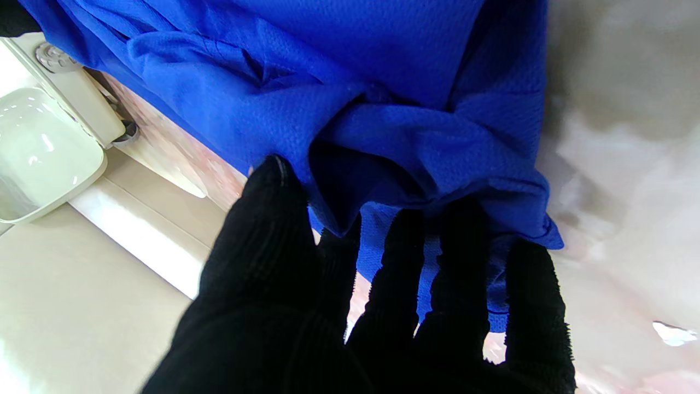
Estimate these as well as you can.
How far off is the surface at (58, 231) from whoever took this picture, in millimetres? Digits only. 539
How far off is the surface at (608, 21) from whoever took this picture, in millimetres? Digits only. 68
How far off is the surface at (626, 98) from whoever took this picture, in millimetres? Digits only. 75
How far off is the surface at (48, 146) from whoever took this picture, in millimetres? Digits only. 590
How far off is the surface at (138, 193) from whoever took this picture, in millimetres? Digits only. 589
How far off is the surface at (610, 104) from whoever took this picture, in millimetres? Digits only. 78
